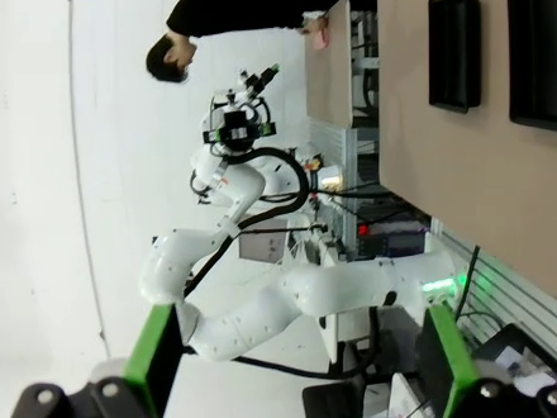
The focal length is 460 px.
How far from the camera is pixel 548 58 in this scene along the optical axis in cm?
44.2

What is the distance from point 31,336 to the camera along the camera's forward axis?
11.483 ft

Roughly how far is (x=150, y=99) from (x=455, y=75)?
9.741 feet

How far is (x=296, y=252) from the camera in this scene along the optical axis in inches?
122.45

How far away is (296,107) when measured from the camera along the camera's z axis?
351.6cm

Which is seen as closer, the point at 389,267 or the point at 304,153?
the point at 389,267

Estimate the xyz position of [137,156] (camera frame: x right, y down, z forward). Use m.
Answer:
(-1.091, -0.397, 3.364)

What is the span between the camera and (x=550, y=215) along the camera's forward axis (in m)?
0.474

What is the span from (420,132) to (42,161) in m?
3.192

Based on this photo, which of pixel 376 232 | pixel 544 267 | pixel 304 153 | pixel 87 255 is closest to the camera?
pixel 544 267

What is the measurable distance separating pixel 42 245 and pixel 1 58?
1.535m

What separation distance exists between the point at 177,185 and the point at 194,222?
322mm

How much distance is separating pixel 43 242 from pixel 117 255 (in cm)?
63.3

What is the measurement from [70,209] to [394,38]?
309.5 cm

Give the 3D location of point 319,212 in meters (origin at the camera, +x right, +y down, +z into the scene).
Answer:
(0.238, 0.019, 2.623)

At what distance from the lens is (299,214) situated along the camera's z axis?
296.1 cm

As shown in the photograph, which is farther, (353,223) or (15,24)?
(15,24)

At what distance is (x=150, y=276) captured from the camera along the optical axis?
0.990 metres

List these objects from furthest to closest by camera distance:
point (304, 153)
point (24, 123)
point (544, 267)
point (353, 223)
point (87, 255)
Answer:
point (87, 255)
point (24, 123)
point (304, 153)
point (353, 223)
point (544, 267)

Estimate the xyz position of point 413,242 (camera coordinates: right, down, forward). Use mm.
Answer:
(702, 180, 2291)

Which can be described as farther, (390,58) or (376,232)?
(376,232)

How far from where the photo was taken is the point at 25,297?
342.3 cm

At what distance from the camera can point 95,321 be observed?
358.1 cm
